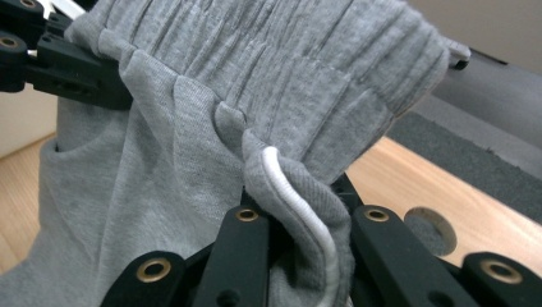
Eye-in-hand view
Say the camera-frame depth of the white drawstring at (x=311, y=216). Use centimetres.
7.1
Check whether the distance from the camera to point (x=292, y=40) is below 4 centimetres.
no
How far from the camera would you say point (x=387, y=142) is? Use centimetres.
33.2
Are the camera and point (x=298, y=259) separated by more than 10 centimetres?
no
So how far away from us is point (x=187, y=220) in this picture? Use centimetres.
11.9
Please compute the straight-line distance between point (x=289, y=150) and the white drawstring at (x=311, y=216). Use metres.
0.020
